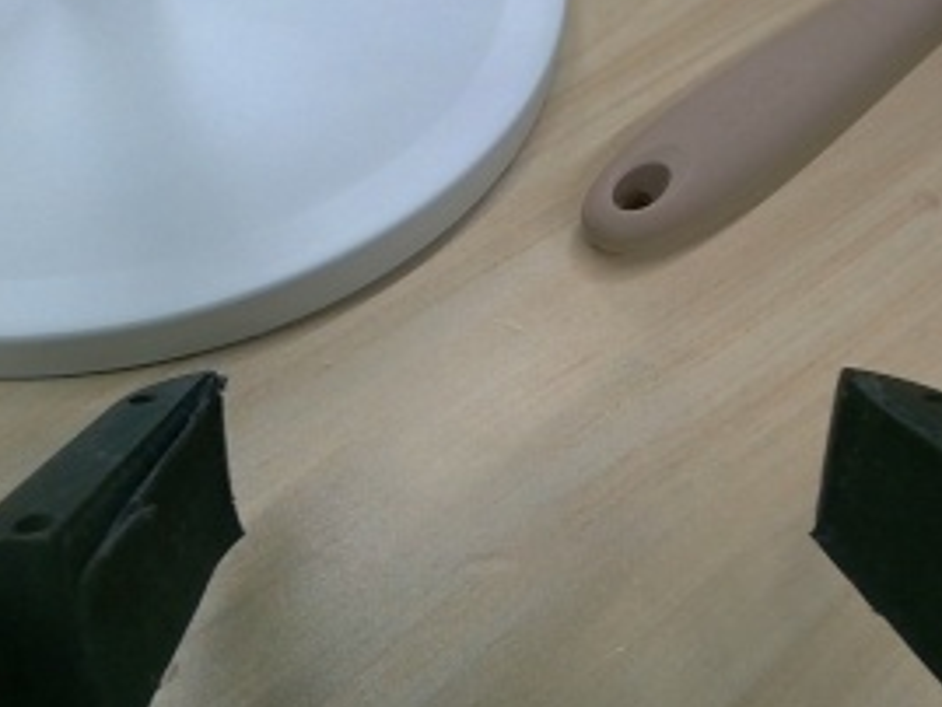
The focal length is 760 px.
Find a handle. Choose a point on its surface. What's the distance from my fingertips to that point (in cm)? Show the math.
Where the fingertips would meet: at (516, 414), depth ≈ 11.4 cm
Handle: at (765, 113), depth ≈ 15.9 cm
Forward = object depth - fingertip depth = 15.9 - 11.4 = 4.5 cm
Right of the fingertips ≈ 5.6 cm
Down from the fingertips ≈ -6.0 cm
Total distance = √(forward² + right² + down²) = √(4.5² + 5.6² + (-6.0)²) = 9.4 cm
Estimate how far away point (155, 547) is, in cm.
7.6
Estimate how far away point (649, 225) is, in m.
0.146
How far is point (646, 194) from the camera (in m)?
0.152
